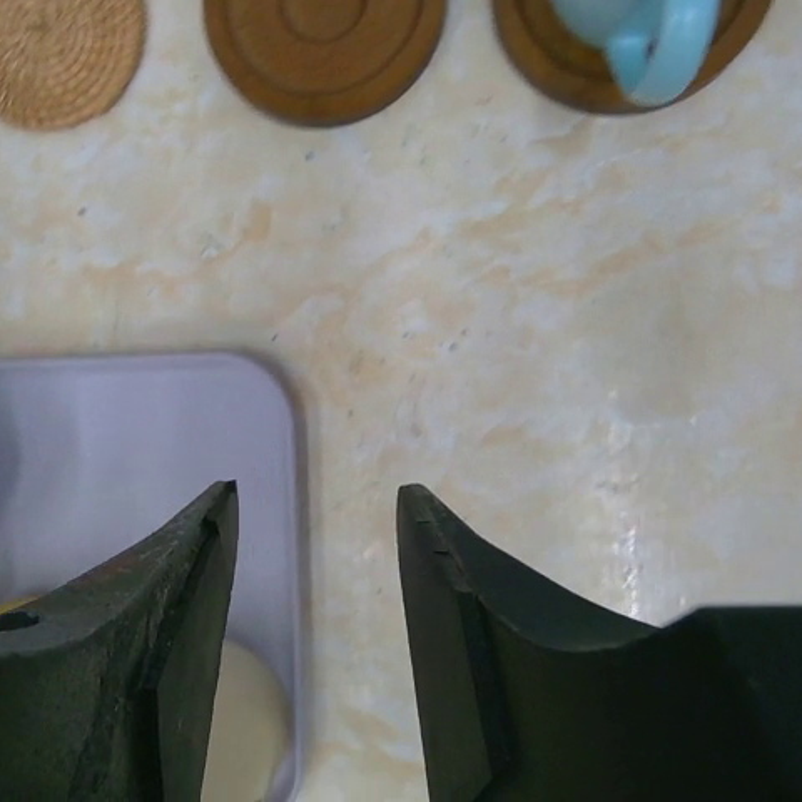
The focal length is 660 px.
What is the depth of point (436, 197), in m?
0.286
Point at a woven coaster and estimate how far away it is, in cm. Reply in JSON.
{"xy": [50, 62], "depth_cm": 31.6}
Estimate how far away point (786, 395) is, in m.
0.260
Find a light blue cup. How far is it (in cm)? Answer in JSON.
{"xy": [655, 42], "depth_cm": 17.9}
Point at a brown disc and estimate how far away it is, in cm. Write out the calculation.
Pixel: (321, 62)
Opposite edges: (219, 62), (426, 62)
Apparent span = 426 - 219 = 207 px
Physical span: about 9.2 cm
Depth = focal length * physical span / apparent span = 660 * 9.2 / 207 = 29.3 cm
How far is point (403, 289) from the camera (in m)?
0.290
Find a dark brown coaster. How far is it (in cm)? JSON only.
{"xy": [562, 67], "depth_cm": 26.6}
